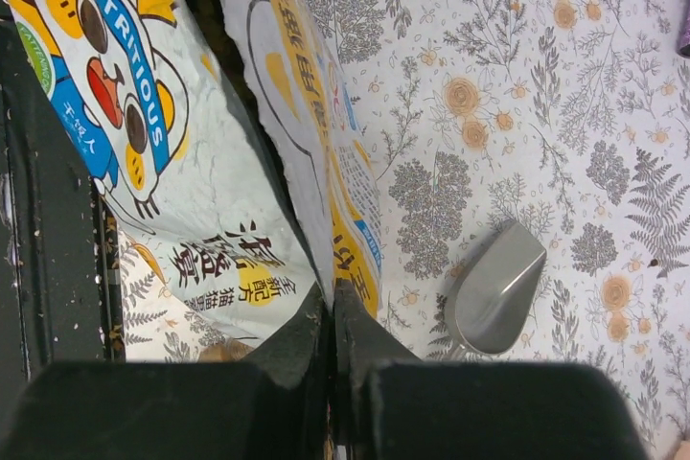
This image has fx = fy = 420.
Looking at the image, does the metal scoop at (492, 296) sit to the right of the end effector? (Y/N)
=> Y.
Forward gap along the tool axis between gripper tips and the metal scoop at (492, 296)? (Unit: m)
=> Close to 0.147 meters.
